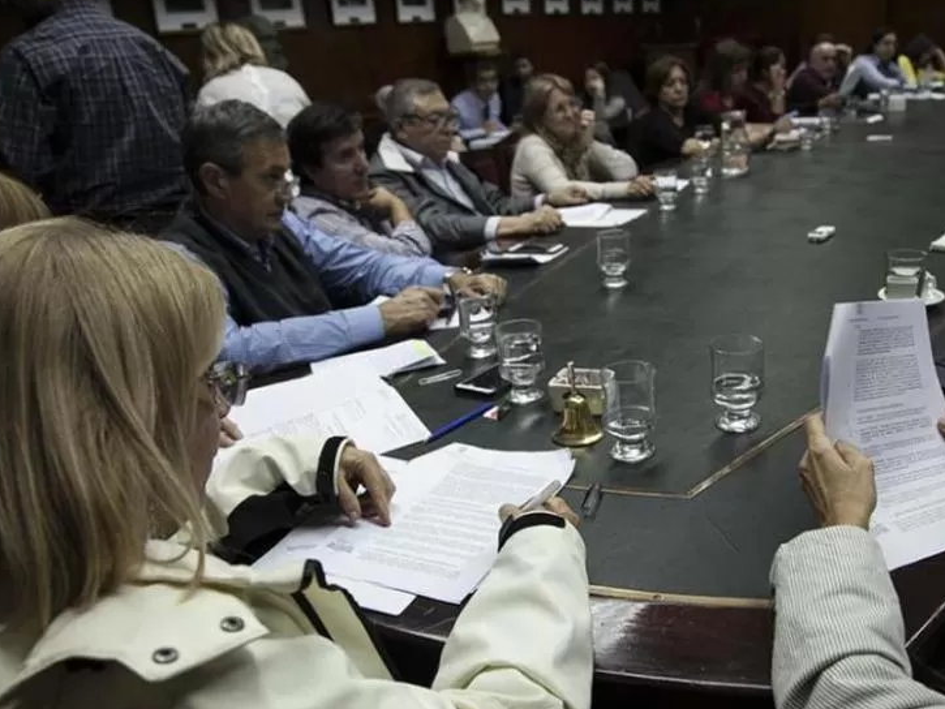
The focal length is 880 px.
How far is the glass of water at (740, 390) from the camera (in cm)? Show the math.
Edge pixels: (737, 334), (737, 434)
Real size ≈ 16.7 cm
Apparent size = 434 − 334 = 100 px
Distance = focal length × real size / apparent size = 880 × 16.7 / 100 = 147.0 cm
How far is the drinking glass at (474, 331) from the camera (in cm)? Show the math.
Edge pixels: (476, 294), (477, 359)
Real size ≈ 14.3 cm
Apparent size = √((477 − 476)² + (359 − 294)²) = 65 px
Distance = focal length × real size / apparent size = 880 × 14.3 / 65 = 193.6 cm
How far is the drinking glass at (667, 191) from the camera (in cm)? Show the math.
Edge pixels: (667, 172), (667, 211)
Real size ≈ 13.7 cm
Apparent size = 211 − 172 = 39 px
Distance = focal length × real size / apparent size = 880 × 13.7 / 39 = 309.1 cm
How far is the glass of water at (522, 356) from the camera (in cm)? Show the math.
Edge pixels: (517, 319), (525, 404)
Real size ≈ 16.0 cm
Apparent size = √((525 − 517)² + (404 − 319)²) = 85 px
Distance = focal length × real size / apparent size = 880 × 16.0 / 85 = 165.6 cm
